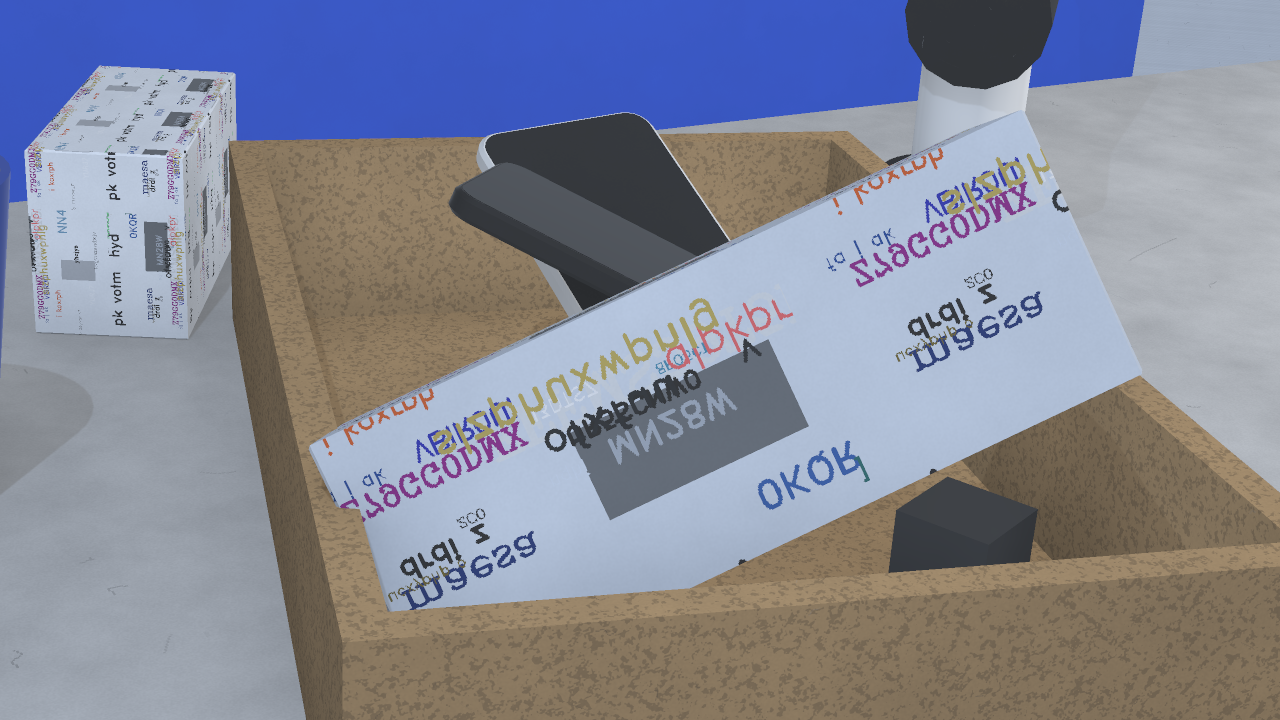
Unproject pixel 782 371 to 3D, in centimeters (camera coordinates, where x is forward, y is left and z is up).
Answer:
(49.7, -3.6, -0.3)

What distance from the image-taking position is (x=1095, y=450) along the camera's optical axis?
0.613m

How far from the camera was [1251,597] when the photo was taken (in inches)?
19.62

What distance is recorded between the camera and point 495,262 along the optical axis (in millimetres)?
809

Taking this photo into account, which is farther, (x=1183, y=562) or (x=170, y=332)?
(x=170, y=332)

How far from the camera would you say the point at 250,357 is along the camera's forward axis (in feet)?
2.301

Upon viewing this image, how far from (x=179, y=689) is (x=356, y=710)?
0.124 metres

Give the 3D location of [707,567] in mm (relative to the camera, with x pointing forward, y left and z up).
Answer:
(499, -17, -53)

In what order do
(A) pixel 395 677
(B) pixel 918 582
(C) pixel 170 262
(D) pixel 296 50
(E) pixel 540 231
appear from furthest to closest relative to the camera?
1. (D) pixel 296 50
2. (C) pixel 170 262
3. (E) pixel 540 231
4. (B) pixel 918 582
5. (A) pixel 395 677

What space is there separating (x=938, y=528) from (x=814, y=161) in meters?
0.271

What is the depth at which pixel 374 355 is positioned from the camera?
30.19 inches

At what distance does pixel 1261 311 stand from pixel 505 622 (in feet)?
1.768

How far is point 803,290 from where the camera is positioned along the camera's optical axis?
496 mm

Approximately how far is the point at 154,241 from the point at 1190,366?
42.4 centimetres

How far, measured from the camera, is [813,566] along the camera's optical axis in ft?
2.071

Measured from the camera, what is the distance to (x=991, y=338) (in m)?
0.498

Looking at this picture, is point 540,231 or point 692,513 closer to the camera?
point 692,513
